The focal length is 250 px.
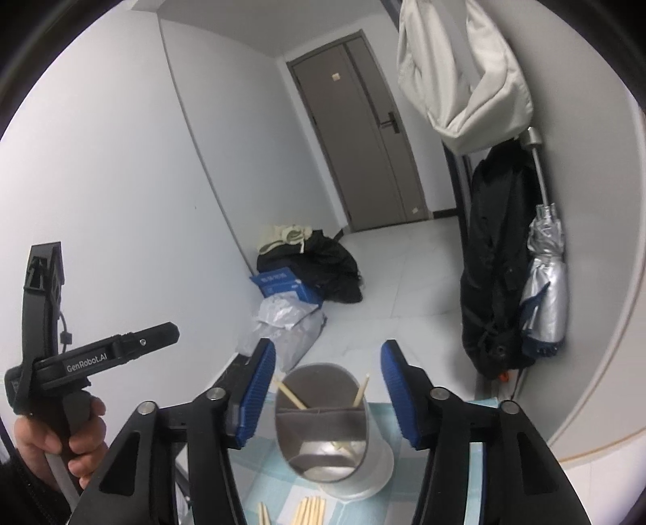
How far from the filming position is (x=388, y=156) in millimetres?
2067

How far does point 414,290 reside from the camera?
4.411 feet

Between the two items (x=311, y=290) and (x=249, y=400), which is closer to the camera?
(x=249, y=400)

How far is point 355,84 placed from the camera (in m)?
1.761

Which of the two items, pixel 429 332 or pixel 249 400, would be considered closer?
pixel 249 400

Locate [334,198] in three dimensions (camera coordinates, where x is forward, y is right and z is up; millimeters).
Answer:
(2474, 55, 845)

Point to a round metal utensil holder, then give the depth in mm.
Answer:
(327, 428), 241 mm

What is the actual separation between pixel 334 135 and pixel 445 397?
8.280ft

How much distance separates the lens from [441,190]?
2046 millimetres

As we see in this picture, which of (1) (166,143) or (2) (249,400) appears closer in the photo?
(2) (249,400)

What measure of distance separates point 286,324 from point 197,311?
0.455 metres

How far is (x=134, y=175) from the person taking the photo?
0.779 m

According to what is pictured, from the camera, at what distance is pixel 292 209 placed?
6.166 feet

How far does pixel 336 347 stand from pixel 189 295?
0.748 meters

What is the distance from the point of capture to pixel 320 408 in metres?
0.240

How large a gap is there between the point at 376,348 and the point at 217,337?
0.778 metres

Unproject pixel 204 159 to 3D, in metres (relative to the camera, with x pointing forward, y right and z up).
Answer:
(1.138, -0.696, 0.668)

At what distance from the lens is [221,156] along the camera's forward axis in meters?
1.252
